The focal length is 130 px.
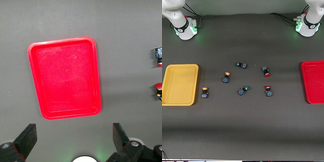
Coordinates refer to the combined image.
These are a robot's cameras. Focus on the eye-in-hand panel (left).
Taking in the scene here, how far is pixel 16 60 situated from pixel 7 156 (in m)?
0.52

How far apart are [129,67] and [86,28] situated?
0.778ft

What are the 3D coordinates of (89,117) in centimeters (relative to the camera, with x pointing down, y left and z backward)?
(17.2, -4.2, -61.1)

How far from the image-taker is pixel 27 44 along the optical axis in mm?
528

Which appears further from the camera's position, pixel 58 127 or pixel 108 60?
pixel 58 127

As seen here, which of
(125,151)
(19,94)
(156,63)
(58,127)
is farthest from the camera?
(58,127)

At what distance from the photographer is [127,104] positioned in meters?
0.59

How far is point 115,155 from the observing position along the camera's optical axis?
3.33 inches

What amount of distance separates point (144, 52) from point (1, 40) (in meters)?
0.58

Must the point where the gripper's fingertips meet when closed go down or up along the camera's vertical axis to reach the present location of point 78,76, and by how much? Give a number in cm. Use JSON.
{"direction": "up", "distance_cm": 8.2}

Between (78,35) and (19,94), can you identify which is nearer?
(78,35)

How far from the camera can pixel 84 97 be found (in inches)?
22.98

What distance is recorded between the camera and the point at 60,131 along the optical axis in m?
0.63

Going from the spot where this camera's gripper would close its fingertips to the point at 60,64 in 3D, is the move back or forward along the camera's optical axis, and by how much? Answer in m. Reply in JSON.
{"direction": "forward", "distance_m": 0.383}

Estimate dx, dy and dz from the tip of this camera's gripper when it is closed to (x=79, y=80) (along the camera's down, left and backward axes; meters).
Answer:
(-0.065, -0.003, -0.400)

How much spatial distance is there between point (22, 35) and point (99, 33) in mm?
305

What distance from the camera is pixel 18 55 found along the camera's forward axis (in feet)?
1.77

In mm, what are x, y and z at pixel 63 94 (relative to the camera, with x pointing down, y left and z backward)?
(61, 75, -582)

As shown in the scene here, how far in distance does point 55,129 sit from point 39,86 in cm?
23.1

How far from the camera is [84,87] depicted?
57.2 centimetres

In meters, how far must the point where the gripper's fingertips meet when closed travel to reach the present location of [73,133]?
0.51

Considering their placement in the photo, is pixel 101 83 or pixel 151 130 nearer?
pixel 101 83

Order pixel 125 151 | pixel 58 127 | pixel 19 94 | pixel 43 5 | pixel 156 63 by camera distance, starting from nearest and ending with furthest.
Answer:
1. pixel 125 151
2. pixel 43 5
3. pixel 156 63
4. pixel 19 94
5. pixel 58 127

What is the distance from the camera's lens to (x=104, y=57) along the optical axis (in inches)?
21.17

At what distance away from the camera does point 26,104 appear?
0.60 meters

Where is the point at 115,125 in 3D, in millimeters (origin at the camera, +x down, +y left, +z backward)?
(48, -38, -142)

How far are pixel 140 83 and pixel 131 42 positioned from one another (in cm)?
17.9
